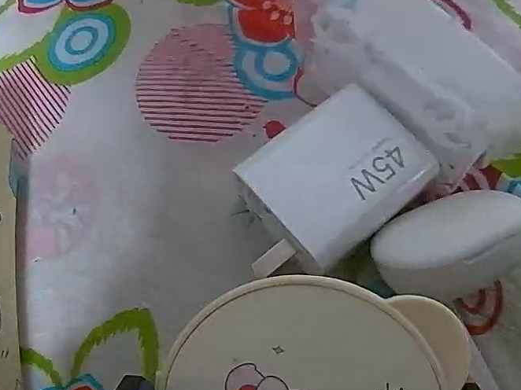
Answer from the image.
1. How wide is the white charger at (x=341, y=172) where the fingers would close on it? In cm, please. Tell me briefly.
Roughly 5.8 cm.
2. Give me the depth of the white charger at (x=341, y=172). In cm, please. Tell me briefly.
Roughly 15.5 cm from the viewpoint.
